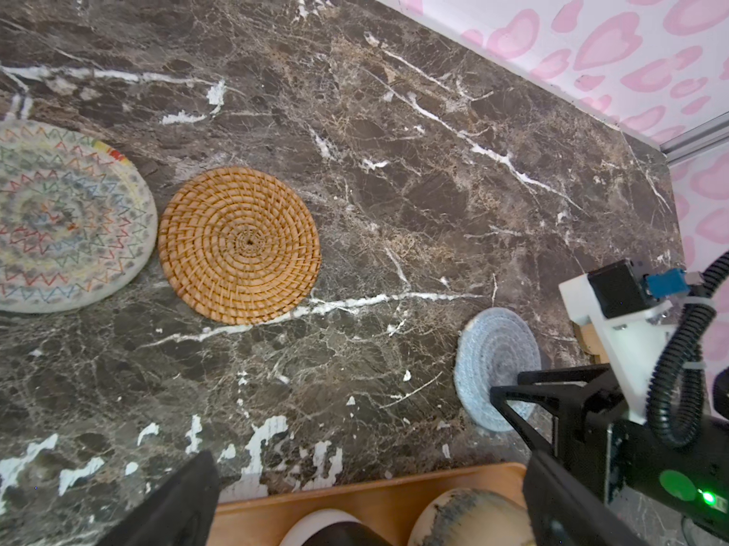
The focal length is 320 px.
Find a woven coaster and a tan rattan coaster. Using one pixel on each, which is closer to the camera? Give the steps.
Woven coaster: at (39, 210), depth ~ 18.2 cm
Tan rattan coaster: at (241, 258), depth ~ 22.5 cm
Compare the depths: 18.2 < 22.5
Closer: woven coaster
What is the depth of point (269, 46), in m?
0.27
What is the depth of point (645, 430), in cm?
19.3
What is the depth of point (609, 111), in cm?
49.4
